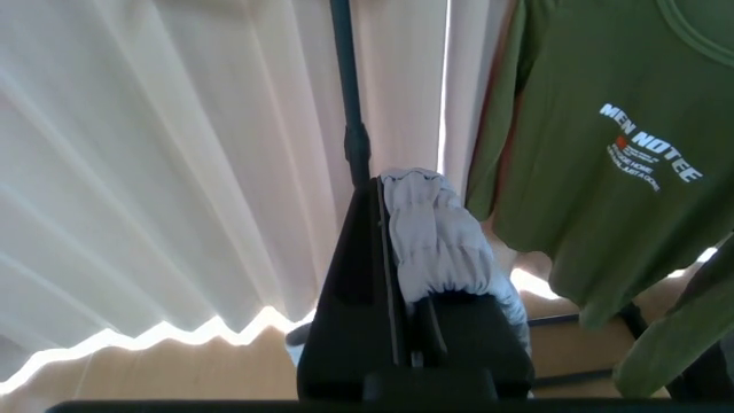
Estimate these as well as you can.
Q1. Tell me whether point column 322, row 141 is closer to the camera than point column 227, row 220.
A1. yes

Q2. What's the z-distance of point column 391, row 193 from the camera, in cm?
A2. 11.3 centimetres

Q3. What's the distance to point column 87, row 243 from the camera position, in cm?
A3. 82.4 centimetres

Q4. Is it point column 373, row 85 or point column 135, row 334 that's farther from the camera?
A4. point column 135, row 334

Q5. If you measured straight from point column 227, row 220 to point column 93, row 310 with a ruler, what would you get, in cm?
A5. 56.8 centimetres

Q6. What's the depth to point column 93, row 310, in cm?
A6. 104.6 centimetres

